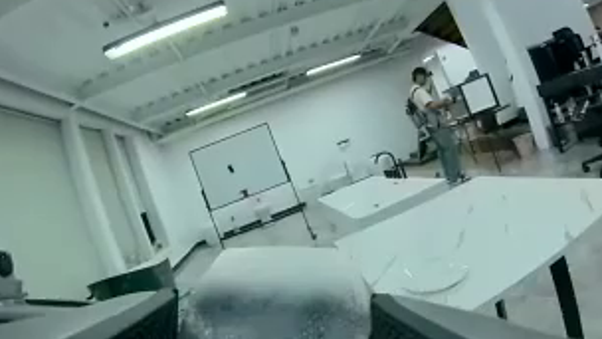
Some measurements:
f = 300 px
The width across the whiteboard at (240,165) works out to 1.19 m.
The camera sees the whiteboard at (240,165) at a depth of 4.30 m.
